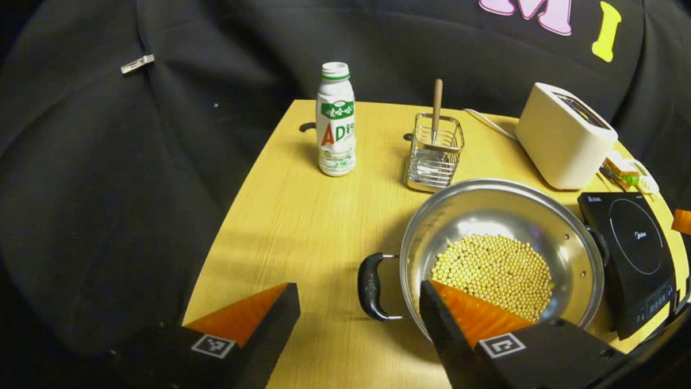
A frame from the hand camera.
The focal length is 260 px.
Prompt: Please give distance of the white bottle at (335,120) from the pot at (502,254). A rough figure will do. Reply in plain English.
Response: Somewhere around 320 millimeters.

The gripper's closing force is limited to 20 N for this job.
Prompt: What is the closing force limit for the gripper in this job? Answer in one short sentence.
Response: The closing force limit is 20 N.

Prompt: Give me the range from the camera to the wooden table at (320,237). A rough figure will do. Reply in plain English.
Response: Around 345 millimeters.

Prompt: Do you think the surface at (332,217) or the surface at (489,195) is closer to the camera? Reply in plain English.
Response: I'd say the surface at (489,195).

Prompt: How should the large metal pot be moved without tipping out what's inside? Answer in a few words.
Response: Keep it level, gripping the handles.

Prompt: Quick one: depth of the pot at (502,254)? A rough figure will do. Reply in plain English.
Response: Somewhere near 303 millimeters.

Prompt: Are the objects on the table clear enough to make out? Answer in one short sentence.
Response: Yes, the tabletop is well lit and its objects are easy to make out.

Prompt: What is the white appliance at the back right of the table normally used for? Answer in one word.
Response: Toasting

